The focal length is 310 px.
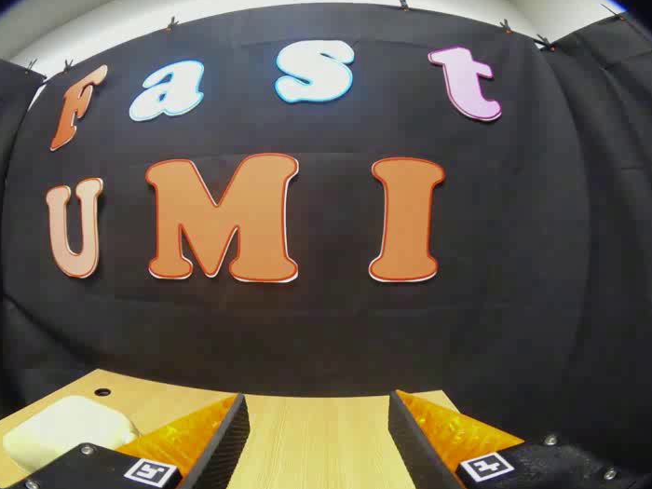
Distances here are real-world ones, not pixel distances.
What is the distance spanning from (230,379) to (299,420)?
232mm

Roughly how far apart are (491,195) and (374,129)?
31.9cm

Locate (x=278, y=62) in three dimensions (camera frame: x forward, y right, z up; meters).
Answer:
(0.614, -0.108, 0.522)

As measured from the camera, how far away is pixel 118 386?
0.65 meters

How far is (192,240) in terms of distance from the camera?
2.117 feet

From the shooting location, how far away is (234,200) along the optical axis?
634 mm

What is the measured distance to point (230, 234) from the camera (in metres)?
0.64

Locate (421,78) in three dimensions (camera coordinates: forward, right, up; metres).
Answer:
(0.607, 0.241, 0.470)

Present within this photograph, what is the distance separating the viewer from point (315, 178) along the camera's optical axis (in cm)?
62.8

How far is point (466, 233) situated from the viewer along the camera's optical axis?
0.63 meters

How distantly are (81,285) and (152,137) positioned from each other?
53.4 cm

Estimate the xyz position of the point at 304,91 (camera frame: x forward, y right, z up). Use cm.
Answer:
(61.9, -4.6, 41.1)

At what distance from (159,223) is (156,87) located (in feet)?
1.47

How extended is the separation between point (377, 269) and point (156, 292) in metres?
0.55

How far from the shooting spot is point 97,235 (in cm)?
65.1

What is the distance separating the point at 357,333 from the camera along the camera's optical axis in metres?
0.66

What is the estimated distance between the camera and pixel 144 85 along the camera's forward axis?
0.62 metres

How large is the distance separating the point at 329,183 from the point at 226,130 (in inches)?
11.17
